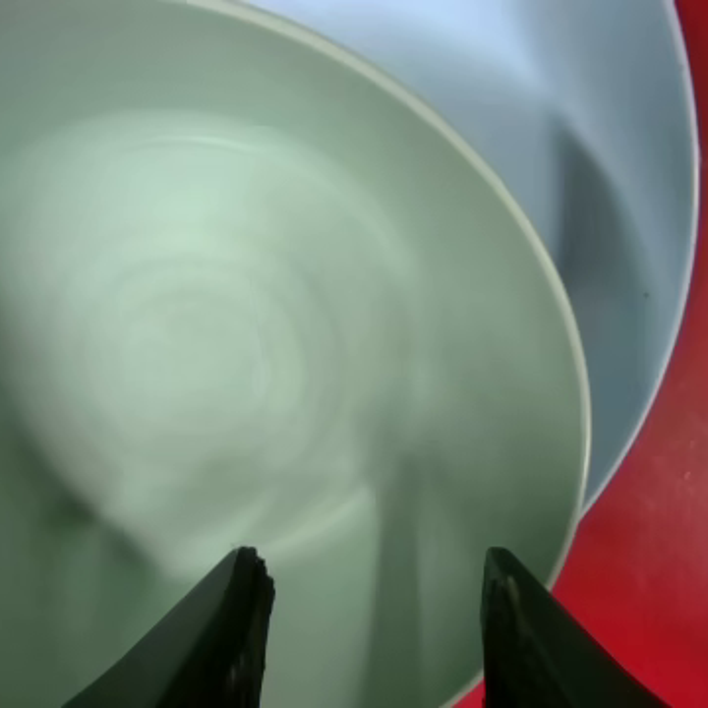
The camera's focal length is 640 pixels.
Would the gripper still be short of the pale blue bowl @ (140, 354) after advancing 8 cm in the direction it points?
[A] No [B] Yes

A

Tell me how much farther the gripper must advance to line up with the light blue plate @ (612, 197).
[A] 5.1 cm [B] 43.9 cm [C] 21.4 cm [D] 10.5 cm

A

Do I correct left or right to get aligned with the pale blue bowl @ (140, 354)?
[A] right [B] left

B

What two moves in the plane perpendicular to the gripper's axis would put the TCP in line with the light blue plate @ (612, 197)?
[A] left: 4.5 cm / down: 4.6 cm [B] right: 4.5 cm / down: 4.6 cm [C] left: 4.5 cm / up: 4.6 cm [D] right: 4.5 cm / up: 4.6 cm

D

